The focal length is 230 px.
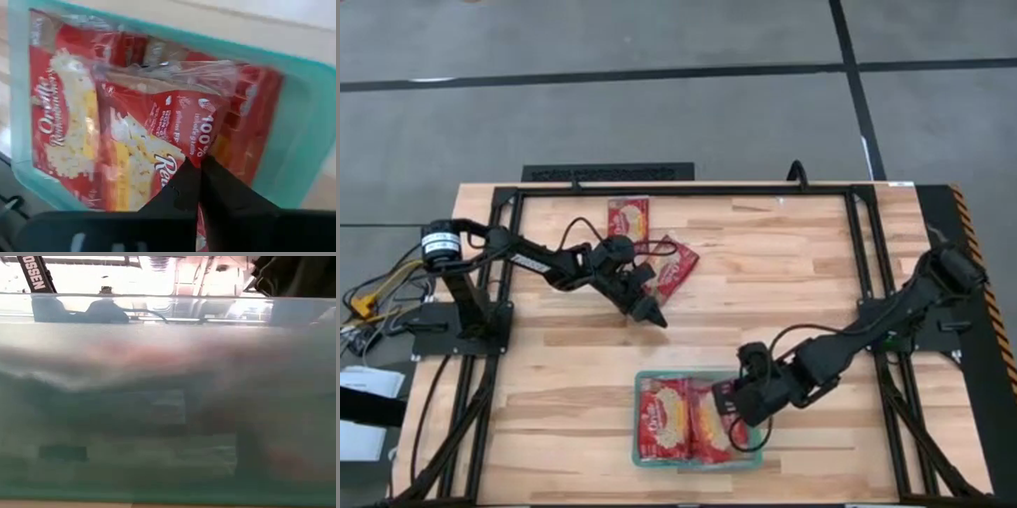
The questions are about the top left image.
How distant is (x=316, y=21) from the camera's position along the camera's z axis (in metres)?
0.149

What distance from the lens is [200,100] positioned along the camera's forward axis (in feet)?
0.320

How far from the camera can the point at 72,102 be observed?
158 millimetres

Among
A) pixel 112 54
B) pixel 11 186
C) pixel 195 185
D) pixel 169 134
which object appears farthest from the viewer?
pixel 11 186

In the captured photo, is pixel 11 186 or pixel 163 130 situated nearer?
pixel 163 130

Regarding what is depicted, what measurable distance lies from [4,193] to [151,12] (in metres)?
2.564

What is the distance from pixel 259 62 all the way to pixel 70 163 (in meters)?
0.162

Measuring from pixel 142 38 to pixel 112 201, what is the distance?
4.47 inches

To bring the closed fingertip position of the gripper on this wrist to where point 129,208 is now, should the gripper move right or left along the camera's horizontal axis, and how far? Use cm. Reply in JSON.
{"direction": "left", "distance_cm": 3.6}

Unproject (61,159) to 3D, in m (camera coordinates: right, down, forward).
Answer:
(-0.081, 0.025, 0.174)

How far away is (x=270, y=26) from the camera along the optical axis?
163mm

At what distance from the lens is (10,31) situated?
307 mm

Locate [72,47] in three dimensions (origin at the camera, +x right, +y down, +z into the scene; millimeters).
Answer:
(-63, -52, 151)

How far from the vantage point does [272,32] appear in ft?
0.535

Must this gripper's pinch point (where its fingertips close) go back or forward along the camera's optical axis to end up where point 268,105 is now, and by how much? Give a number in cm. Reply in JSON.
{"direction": "forward", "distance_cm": 2.8}

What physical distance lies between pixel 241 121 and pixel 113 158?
78 millimetres

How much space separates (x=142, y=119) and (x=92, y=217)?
8.6 cm

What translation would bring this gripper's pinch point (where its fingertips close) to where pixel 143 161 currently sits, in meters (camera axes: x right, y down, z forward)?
(-0.027, 0.000, 0.014)

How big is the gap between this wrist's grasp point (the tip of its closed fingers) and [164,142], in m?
0.019

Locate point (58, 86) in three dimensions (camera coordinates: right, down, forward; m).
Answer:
(-0.077, -0.028, 0.162)

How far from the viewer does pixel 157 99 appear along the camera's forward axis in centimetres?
11.2

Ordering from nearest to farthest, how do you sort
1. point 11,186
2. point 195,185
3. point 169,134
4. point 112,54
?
point 195,185
point 169,134
point 112,54
point 11,186

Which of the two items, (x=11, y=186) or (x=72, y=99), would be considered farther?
(x=11, y=186)

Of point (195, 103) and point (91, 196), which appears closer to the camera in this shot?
point (195, 103)

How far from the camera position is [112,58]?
5.73 inches

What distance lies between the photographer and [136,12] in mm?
214

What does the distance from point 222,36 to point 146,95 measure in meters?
0.101
